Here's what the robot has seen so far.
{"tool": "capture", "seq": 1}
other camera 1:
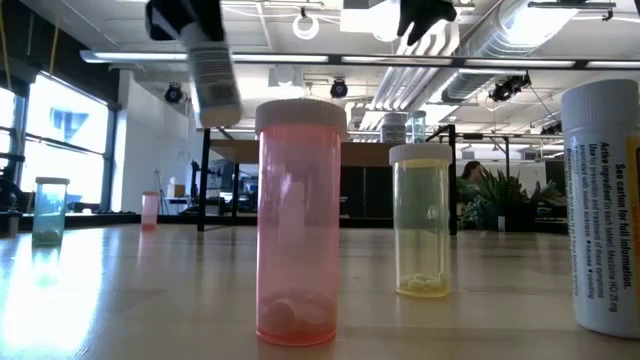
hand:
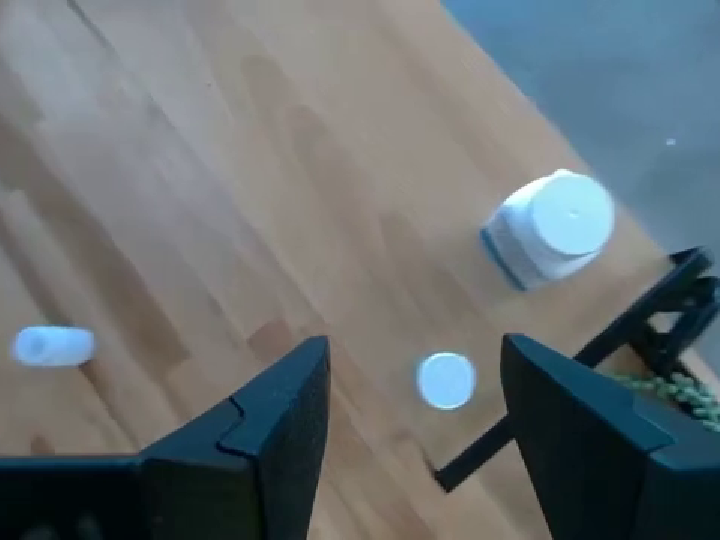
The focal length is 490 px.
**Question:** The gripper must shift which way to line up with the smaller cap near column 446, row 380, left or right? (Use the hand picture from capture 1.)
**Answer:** Right.

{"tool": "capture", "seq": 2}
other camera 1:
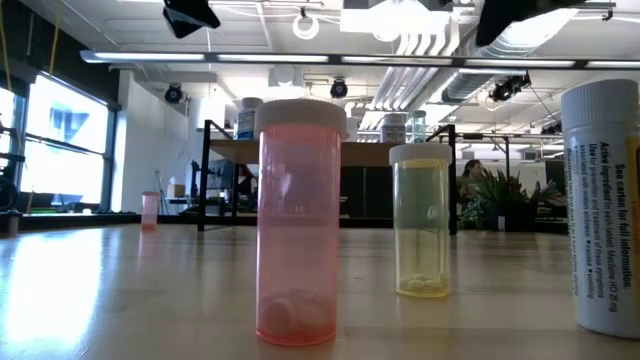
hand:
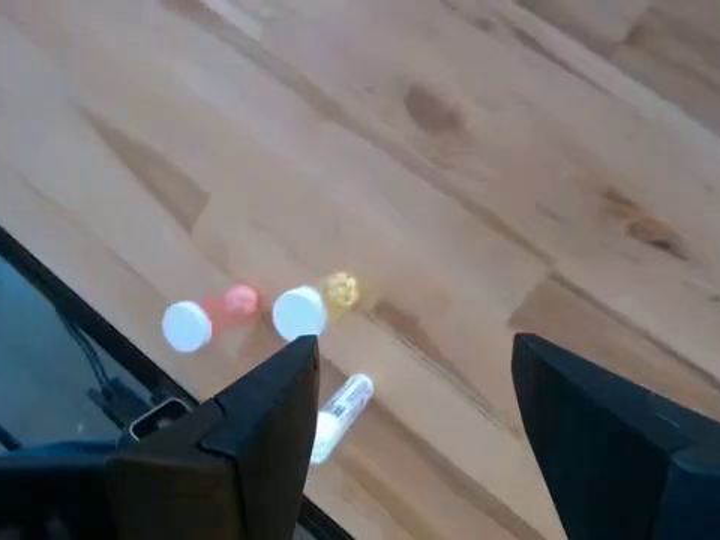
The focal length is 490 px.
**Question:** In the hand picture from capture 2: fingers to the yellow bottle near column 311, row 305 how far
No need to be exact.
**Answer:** 128 millimetres.

